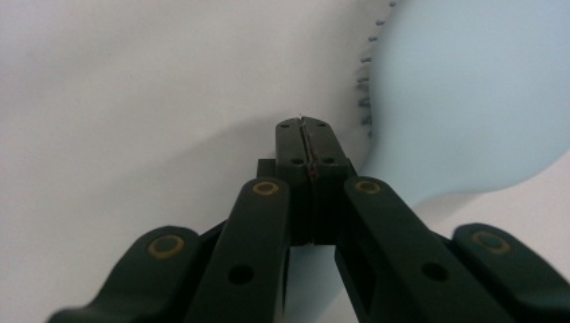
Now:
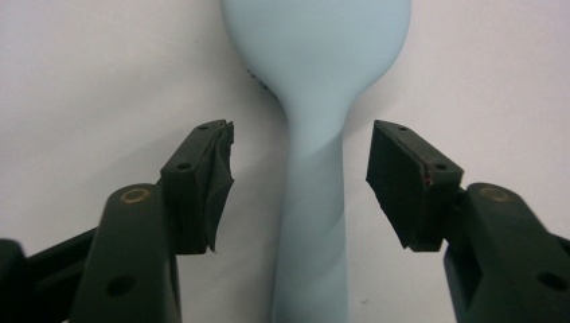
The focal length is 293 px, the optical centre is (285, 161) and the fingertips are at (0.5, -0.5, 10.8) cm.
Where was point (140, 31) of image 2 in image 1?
[239, 104]
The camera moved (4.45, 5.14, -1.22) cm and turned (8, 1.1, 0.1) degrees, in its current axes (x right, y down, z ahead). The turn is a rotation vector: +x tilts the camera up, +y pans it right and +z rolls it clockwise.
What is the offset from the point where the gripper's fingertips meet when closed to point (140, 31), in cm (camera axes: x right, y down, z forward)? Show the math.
Match in image 1: (239, 104)
Lens distortion: small
Without the rotation = (239, 104) rotated by (-8, -1.1, -0.1) degrees = (234, 146)
Shift in y = 146 - 31 = 115 px
Pixels from centre = 146 - 161 = -15 px
Depth = (focal length * move down - pixels from centre * move ahead) / shift = (293 * 5.14 - (-15) * (-1.22)) / 115 = (1506.02 - 18.3) / 115 = 1487.72 / 115 = 12.9 cm
Right of the camera = (x - centre x) * depth / focal length = (140 - 285) * 12.9 / 293 = -6.4 cm
Down from the camera = (y - centre y) * depth / focal length = (31 - 161) * 12.9 / 293 = -5.7 cm
Offset = (right, down, depth) - fingertips = (-6.4, -5.7, 12.9) - (0.5, -0.5, 10.8) = (-6.9, -5.2, 2.1) cm
Would closing now pinch that exact spot? no
